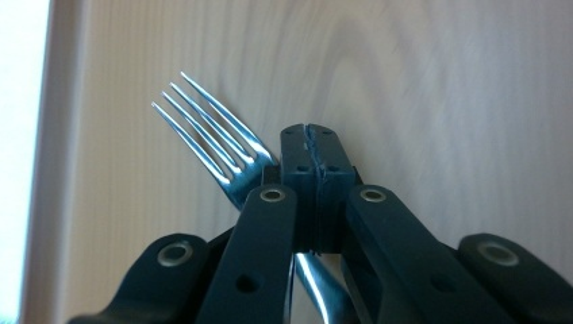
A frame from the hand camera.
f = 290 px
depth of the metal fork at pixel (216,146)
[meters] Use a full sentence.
The metal fork at pixel (216,146) sits 0.122 meters from the camera.
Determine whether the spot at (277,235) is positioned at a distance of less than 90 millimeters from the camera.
Yes.
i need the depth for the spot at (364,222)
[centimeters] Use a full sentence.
In camera coordinates, the spot at (364,222) has a depth of 6.2 centimeters.
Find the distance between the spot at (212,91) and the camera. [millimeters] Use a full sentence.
Seen from the camera, the spot at (212,91) lies at a depth of 126 millimeters.
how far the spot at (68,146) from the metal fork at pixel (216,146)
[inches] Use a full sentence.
The real-world distance between the spot at (68,146) and the metal fork at pixel (216,146) is approximately 3.2 inches.
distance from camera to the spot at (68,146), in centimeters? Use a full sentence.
Measured from the camera, the spot at (68,146) is 14.4 centimeters away.
